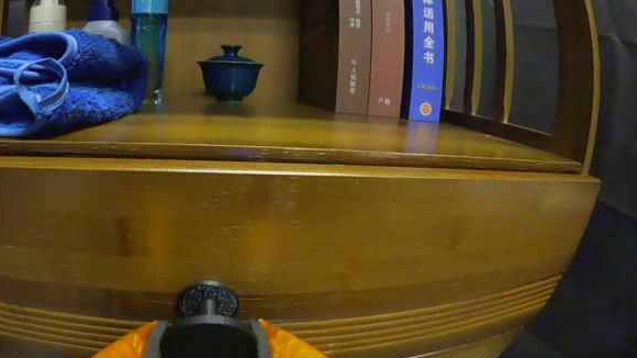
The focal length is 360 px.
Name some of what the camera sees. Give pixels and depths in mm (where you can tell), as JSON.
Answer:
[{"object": "teal bottle", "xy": [149, 41], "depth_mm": 304}, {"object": "small dark lidded cup", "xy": [230, 73], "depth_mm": 346}, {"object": "folded blue terry towel", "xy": [0, 85], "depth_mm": 116}, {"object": "drawer", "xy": [203, 238], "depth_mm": 146}, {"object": "pump bottle", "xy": [47, 0], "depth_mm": 252}, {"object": "wooden counter", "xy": [269, 140]}]

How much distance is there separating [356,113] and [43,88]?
0.286 m

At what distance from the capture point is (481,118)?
336 millimetres

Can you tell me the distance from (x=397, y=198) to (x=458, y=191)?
0.113 ft

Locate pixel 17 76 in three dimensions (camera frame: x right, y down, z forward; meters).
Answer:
(-0.122, -0.052, 0.106)

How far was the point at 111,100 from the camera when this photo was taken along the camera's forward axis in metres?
0.192

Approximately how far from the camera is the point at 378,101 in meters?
0.359

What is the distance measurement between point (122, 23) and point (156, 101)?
185mm

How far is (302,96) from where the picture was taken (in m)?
0.461

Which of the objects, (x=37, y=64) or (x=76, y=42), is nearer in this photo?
(x=37, y=64)

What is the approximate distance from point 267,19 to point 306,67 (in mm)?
100

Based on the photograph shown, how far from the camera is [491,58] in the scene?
31.6 centimetres

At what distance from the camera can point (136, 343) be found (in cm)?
10.8

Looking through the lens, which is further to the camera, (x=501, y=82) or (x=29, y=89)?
(x=501, y=82)

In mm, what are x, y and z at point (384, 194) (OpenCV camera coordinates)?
(31, 8, 165)

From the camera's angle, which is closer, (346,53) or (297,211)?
(297,211)

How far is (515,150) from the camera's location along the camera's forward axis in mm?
231

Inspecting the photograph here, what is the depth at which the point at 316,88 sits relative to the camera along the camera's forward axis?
0.405 m
